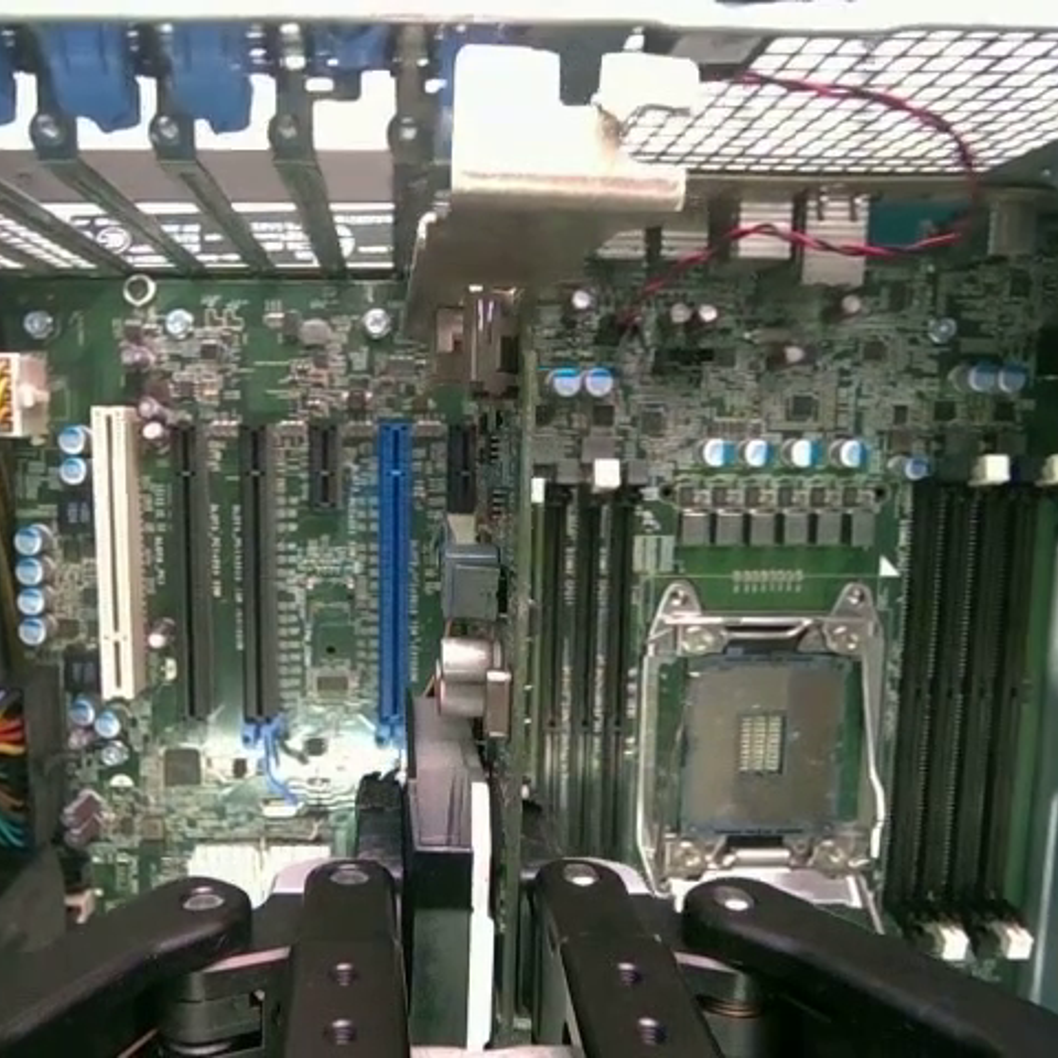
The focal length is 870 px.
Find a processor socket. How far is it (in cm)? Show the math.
Pixel: (772, 739)
Edges: (640, 737), (878, 737)
Size in pixels = 878 - 640 = 238 px
True size ≈ 7.3 cm
Depth = focal length · true size / size in pixels = 870 · 7.3 / 238 = 26.7 cm
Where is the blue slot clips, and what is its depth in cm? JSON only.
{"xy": [179, 87], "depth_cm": 13.6}
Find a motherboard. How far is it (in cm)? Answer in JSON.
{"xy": [763, 552], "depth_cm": 26.6}
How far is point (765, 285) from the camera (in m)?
0.256
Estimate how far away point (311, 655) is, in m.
0.267
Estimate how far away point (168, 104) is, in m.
0.144
